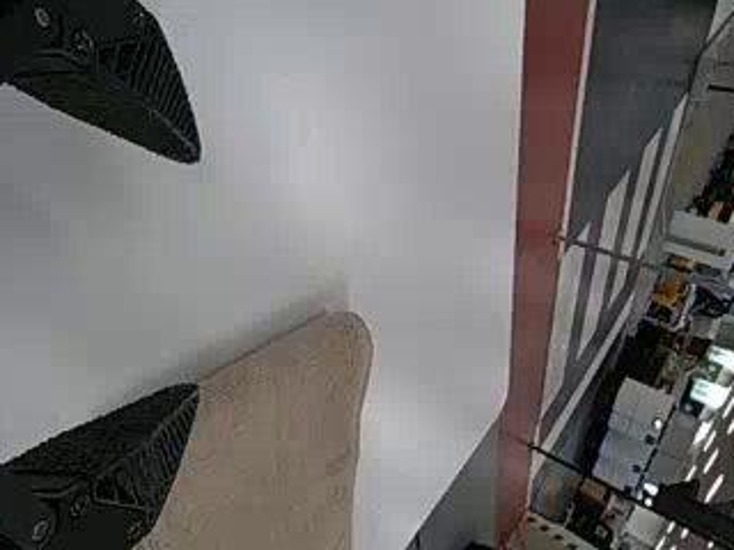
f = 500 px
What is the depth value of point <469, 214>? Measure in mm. 484
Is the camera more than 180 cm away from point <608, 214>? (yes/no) Yes
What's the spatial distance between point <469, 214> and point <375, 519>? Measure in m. 0.365
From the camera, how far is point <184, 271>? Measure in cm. 26.3
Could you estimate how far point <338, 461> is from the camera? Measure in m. 0.424
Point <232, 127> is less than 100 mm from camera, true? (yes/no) No
